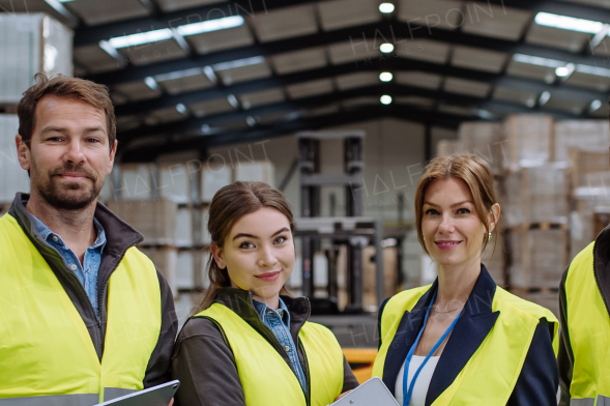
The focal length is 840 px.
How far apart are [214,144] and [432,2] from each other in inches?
414

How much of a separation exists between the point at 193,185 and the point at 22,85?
8.59 metres

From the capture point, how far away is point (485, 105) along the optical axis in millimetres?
24104

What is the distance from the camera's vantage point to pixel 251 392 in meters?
1.86

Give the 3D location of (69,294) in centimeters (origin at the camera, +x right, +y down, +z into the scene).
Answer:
(-49, 19, 178)

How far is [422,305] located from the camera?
6.80 ft

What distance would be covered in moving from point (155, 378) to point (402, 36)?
59.3 feet

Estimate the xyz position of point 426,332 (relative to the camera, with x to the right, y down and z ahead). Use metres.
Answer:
(0.30, 0.32, 2.03)

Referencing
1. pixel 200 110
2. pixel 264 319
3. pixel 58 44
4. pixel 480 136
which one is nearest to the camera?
pixel 264 319

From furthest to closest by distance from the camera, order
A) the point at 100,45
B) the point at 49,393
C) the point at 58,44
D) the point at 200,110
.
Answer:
the point at 200,110 → the point at 100,45 → the point at 58,44 → the point at 49,393

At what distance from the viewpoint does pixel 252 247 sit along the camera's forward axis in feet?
6.54

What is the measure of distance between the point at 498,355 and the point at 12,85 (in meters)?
8.14

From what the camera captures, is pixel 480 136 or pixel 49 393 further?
pixel 480 136

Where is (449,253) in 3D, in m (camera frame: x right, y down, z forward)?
(0.34, 0.12, 1.97)

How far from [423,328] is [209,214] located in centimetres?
59

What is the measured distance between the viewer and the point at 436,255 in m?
2.01

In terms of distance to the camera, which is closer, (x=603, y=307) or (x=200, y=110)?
(x=603, y=307)

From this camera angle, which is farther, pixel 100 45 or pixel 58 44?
pixel 100 45

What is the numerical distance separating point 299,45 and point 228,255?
53.6 feet

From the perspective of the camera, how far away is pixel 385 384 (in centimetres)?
190

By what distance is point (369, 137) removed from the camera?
28240 mm

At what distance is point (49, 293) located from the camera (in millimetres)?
1737

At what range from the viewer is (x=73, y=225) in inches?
73.6
